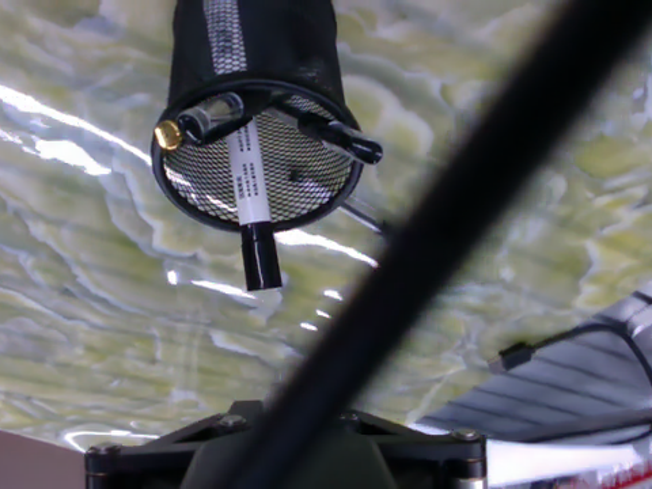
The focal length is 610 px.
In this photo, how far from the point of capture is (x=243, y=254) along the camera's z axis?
0.28m

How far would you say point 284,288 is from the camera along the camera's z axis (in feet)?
1.63

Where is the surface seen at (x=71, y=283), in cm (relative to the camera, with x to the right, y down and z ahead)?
(-19.8, 3.0, 46.7)

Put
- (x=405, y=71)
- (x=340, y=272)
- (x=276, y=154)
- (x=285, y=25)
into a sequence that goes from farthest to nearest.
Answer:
(x=340, y=272) > (x=405, y=71) > (x=276, y=154) > (x=285, y=25)

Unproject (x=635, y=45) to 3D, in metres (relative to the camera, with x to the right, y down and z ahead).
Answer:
(0.168, -0.108, 0.347)

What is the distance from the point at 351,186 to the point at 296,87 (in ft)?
0.19

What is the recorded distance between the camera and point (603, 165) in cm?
41.9

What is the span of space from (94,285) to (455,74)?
308 millimetres

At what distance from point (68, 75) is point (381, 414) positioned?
0.52 m

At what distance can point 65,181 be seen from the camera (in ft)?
1.26

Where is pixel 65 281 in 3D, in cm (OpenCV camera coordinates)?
(-20.1, 2.9, 46.5)

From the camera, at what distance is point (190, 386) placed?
61.6cm

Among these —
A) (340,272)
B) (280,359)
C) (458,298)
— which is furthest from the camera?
(280,359)

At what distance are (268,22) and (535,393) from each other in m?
0.57

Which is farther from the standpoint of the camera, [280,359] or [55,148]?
[280,359]

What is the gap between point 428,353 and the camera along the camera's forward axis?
60.5cm

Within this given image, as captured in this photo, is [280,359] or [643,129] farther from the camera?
[280,359]

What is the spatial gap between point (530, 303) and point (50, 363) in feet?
1.44

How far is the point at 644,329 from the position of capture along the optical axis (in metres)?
0.58

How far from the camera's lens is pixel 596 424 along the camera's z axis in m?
0.78

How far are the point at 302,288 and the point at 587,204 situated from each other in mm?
220

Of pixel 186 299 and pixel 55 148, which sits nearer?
pixel 55 148

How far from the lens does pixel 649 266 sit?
51.8 centimetres
